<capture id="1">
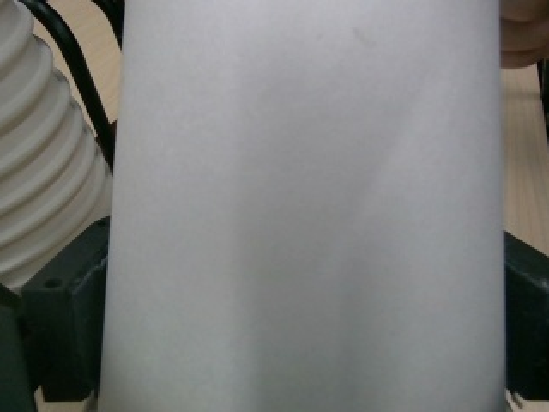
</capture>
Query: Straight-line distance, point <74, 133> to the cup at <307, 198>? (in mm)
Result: 117 millimeters
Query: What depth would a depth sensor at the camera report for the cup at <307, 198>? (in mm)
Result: 51 millimeters
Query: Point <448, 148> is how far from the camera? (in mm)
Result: 55 millimeters
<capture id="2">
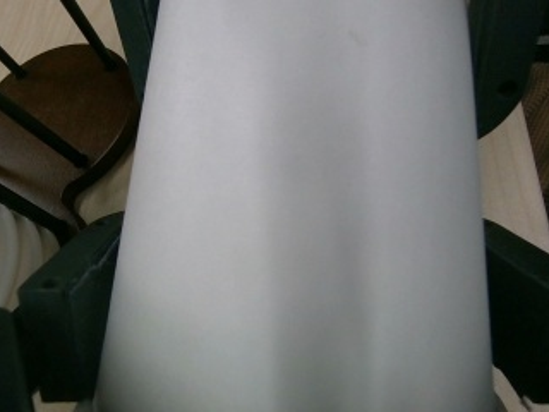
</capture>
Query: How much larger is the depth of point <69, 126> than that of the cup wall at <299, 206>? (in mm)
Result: 149 millimeters
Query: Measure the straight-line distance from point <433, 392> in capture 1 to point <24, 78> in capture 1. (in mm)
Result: 130 millimeters
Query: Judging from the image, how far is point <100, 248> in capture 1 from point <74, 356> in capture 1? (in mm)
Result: 20 millimeters
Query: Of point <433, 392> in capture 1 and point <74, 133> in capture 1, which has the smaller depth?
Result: Point <433, 392> in capture 1
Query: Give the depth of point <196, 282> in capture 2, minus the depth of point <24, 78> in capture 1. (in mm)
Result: -56 millimeters
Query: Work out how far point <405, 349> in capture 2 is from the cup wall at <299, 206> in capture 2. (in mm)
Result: 24 millimeters
